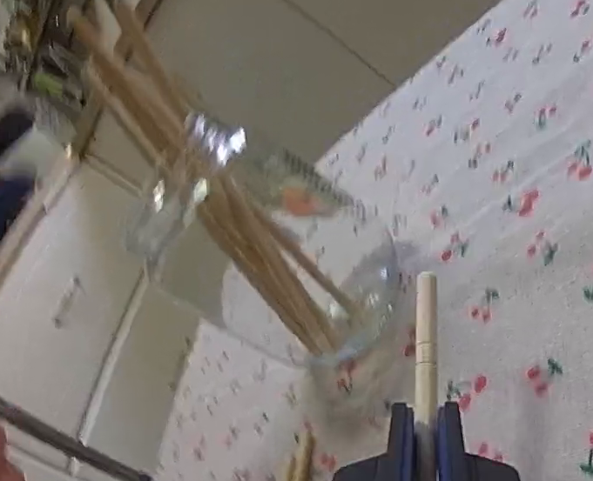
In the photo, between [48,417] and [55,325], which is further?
[55,325]

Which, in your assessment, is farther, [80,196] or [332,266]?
[80,196]

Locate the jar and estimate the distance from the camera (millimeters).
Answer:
(266,248), 221 millimeters

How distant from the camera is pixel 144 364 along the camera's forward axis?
1304mm

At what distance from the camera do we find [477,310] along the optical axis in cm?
18.3

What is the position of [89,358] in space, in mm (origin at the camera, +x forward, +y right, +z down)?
(1229, -521, 271)

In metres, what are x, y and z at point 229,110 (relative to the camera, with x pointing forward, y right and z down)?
(1.241, -0.166, -0.304)

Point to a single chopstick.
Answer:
[422,368]

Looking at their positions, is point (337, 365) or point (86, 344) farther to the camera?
point (86, 344)

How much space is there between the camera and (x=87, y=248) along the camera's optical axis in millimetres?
1361

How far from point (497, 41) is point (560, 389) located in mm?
237

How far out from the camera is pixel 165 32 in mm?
1114

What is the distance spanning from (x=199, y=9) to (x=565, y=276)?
1074mm

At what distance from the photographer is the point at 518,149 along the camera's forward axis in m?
0.217

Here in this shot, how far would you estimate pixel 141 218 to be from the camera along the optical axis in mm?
216

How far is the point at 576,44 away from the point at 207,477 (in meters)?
0.320

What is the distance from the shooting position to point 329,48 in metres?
1.058

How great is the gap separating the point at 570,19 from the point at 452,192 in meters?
0.115

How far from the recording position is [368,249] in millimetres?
231
